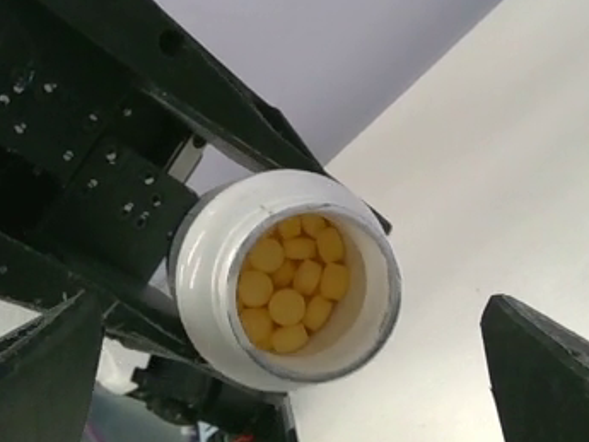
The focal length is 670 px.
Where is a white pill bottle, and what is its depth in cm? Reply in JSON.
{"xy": [236, 214], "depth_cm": 14.1}
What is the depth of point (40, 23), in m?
0.185
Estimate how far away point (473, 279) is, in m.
0.567
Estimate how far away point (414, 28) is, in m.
0.807
